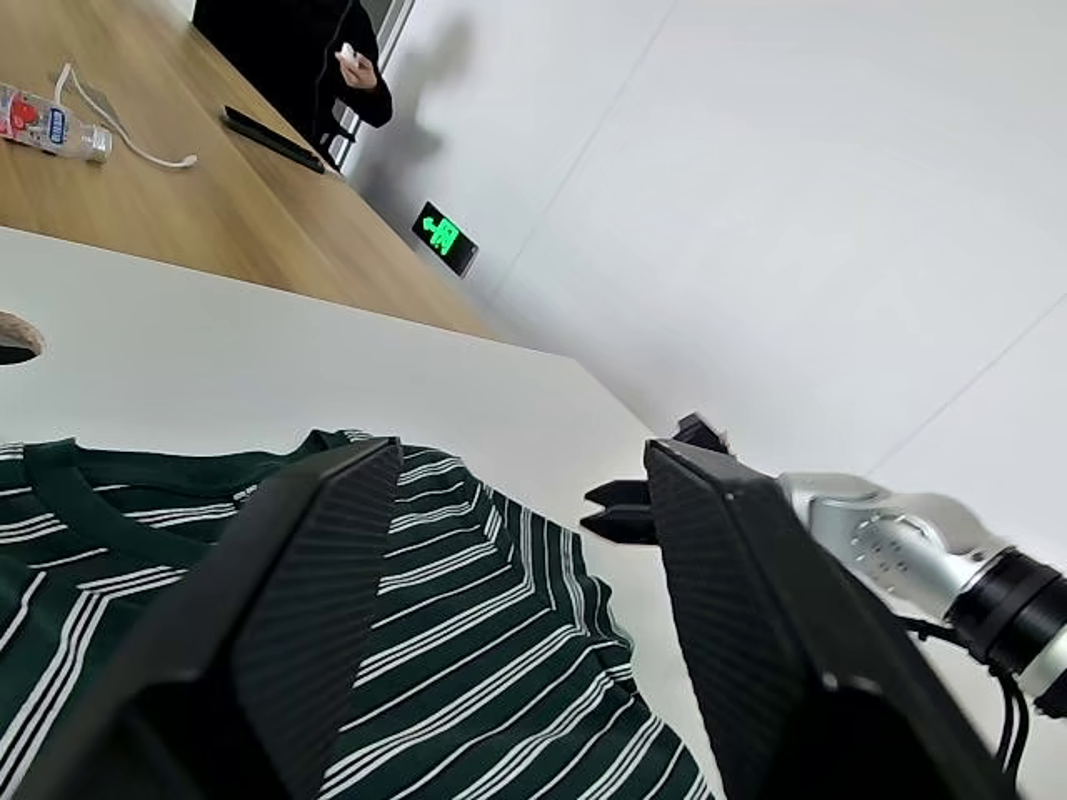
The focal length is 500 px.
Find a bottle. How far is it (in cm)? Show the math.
Pixel: (39, 124)
Endpoints: (44, 151), (59, 105)
Apparent size = √((59 - 44)² + (151 - 105)²) = 48 px
Physical size ≈ 3.9 cm
Distance from the camera = focal length × physical size / apparent size = 500 × 3.9 / 48 = 40.6 cm
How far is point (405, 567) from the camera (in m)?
0.288
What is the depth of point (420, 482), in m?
0.354
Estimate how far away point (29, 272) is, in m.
0.291
